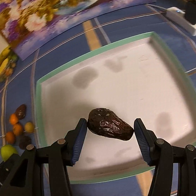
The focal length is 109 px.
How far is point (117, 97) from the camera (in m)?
0.198
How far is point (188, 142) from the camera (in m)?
0.140
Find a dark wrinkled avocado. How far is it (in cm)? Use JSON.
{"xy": [108, 125], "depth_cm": 11.5}
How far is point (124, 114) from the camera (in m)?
0.185
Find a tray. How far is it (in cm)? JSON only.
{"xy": [127, 86], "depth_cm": 20.0}
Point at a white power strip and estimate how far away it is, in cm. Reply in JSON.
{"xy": [183, 18], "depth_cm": 20.4}
